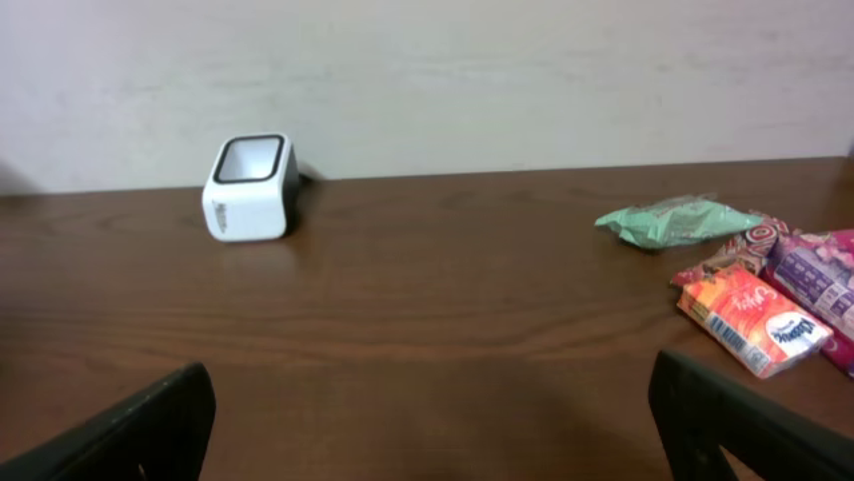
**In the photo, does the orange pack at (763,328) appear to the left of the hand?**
no

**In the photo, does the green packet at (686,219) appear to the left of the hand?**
no

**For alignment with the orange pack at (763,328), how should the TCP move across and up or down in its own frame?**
Shift 230 mm right and 105 mm down.

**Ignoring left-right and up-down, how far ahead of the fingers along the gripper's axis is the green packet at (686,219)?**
The green packet at (686,219): 305 mm.

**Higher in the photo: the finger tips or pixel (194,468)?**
In the photo, the finger tips appear higher than pixel (194,468).

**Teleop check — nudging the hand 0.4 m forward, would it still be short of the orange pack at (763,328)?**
no

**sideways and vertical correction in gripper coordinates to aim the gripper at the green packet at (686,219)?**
Move 245 mm right and 80 mm down.

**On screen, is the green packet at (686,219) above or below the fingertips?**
The green packet at (686,219) appears above the fingertips in the 2D image.

